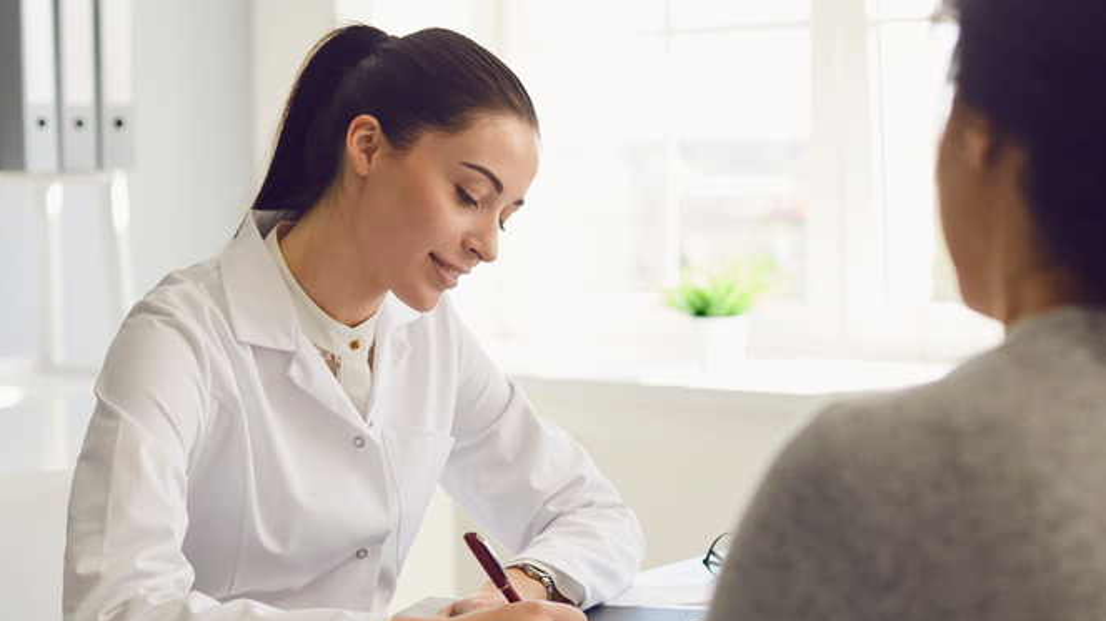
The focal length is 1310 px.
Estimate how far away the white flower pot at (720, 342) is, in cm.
270.3
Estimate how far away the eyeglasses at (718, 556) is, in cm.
172.8
